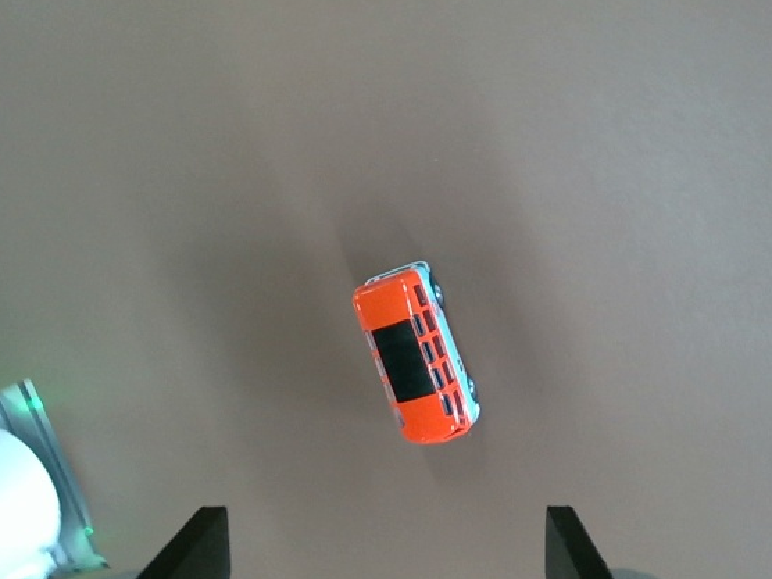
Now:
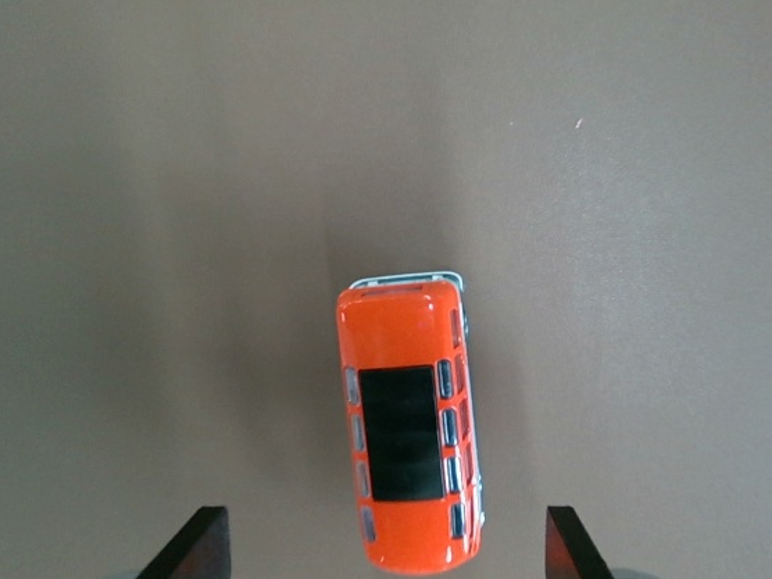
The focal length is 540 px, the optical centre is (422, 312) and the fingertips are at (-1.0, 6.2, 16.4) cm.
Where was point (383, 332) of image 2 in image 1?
[379, 307]
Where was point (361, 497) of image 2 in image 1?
[391, 403]
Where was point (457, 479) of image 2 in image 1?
[441, 380]
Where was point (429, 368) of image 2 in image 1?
[408, 321]
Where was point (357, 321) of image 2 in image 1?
[364, 304]
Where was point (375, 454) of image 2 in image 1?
[392, 377]
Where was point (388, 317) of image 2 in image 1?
[379, 298]
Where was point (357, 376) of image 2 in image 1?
[371, 335]
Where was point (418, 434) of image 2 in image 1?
[411, 359]
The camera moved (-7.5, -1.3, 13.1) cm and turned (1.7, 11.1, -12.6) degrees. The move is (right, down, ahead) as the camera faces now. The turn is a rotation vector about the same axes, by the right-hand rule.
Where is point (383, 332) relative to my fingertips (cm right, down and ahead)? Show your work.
Match in image 1: (379, 307)
Lens distortion: small
Corrected for the turn = (379, 307) rotated by (-1.7, -11.1, 12.6) degrees = (272, 302)
Shift in x = 272 − 383 = -111 px
Pixels from centre = 272 − 422 = -150 px
Depth = (focal length × move right − pixels from centre × move ahead) / shift = (540 × (-7.5) − (-150) × 13.1) / (-111) = (-4050 − (-1965)) / (-111) = -2085 / (-111) = 18.8 cm
Right of the camera = (x − centre x) × depth / focal length = (383 − 422) × 18.8 / 540 = -1.4 cm
Down from the camera = (y − centre y) × depth / focal length = (332 − 312) × 18.8 / 540 = 0.7 cm
Offset = (right, down, depth) − fingertips = (-1.4, 0.7, 18.8) − (-1.0, 6.2, 16.4) = (-0.4, -5.5, 2.4) cm
If I closed now, would that point be between the fingertips? no
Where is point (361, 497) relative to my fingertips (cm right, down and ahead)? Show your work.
Match in image 1: (391, 403)
Lens distortion: small
Corrected for the turn = (391, 403) rotated by (-1.7, -11.1, 12.6) degrees = (262, 402)
Shift in x = 262 − 361 = -99 px
Pixels from centre = 262 − 422 = -160 px
Depth = (focal length × move right − pixels from centre × move ahead) / shift = (540 × (-7.5) − (-160) × 13.1) / (-99) = (-4050 − (-2096)) / (-99) = -1954 / (-99) = 19.7 cm
Right of the camera = (x − centre x) × depth / focal length = (361 − 422) × 19.7 / 540 = -2.2 cm
Down from the camera = (y − centre y) × depth / focal length = (497 − 312) × 19.7 / 540 = 6.7 cm
Offset = (right, down, depth) − fingertips = (-2.2, 6.7, 19.7) − (-1.0, 6.2, 16.4) = (-1.2, 0.5, 3.3) cm
If I closed now, would that point be between the fingertips? no
